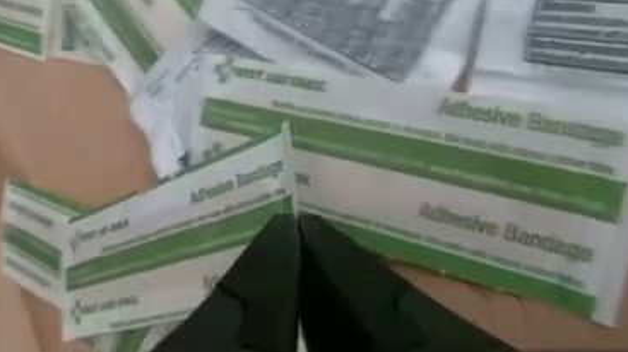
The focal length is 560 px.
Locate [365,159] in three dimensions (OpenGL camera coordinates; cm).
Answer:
(1.0, 0.3, -11.4)

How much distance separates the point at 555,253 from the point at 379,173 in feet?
0.110

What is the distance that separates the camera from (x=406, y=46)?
0.354 feet

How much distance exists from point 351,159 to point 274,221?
23 millimetres

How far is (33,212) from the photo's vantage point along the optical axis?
0.572ft

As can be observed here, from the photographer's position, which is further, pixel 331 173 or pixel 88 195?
pixel 88 195

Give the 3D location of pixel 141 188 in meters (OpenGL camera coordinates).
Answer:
(-0.047, -0.004, -0.147)

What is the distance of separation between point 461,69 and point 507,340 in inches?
1.96

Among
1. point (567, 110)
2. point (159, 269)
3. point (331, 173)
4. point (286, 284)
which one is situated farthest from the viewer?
point (159, 269)

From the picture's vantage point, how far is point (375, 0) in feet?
0.359

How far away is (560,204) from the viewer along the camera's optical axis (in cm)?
9.9

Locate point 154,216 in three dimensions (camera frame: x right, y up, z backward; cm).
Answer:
(-4.2, -1.0, -14.2)

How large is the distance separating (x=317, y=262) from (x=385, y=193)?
0.032 meters

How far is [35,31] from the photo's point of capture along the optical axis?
0.556 ft

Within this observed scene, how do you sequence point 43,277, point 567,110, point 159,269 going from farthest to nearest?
1. point 43,277
2. point 159,269
3. point 567,110

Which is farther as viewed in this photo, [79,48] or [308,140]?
[79,48]

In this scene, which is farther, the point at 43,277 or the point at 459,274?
the point at 43,277

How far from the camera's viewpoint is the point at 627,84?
0.305 feet

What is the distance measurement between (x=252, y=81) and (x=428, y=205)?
0.155 feet

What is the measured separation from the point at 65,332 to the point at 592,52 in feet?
0.515

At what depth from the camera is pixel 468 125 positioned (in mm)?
105

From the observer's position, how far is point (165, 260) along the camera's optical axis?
14.1 cm

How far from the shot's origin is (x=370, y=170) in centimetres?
11.4
